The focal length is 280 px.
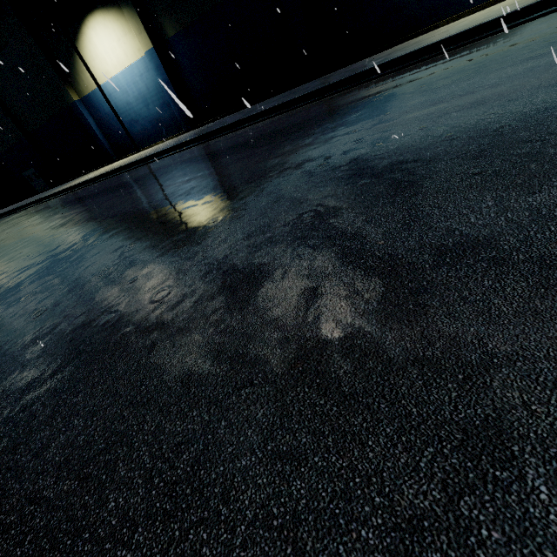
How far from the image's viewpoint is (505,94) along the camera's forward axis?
313cm

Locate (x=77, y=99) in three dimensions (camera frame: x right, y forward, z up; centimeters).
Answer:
(-1683, 2327, 1494)

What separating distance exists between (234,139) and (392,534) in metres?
9.49

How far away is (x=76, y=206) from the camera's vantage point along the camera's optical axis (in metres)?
9.80

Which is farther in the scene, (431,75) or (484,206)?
(431,75)

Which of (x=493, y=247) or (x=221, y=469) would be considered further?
(x=493, y=247)

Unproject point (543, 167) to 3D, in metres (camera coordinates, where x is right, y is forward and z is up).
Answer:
(1.72, 1.80, 0.72)

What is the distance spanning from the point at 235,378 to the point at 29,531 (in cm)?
99

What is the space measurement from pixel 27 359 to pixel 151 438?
70.0 inches

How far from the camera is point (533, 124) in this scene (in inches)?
91.6

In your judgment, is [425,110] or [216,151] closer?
[425,110]

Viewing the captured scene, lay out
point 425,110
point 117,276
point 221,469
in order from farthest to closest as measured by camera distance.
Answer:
point 425,110, point 117,276, point 221,469

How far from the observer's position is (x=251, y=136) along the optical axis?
7.92 meters

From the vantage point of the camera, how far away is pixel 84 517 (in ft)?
3.57

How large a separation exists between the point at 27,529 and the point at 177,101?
1.95 metres

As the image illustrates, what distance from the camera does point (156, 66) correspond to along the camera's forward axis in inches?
749

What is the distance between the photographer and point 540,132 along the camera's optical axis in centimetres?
217

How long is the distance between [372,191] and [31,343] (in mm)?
3286

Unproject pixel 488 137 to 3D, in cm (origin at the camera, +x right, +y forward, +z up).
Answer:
(184, 244, 124)

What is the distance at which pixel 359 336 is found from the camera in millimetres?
1291

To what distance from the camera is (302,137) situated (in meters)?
5.28

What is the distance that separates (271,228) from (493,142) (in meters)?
2.00

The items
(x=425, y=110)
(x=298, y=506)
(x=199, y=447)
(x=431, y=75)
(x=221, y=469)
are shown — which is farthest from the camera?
(x=431, y=75)
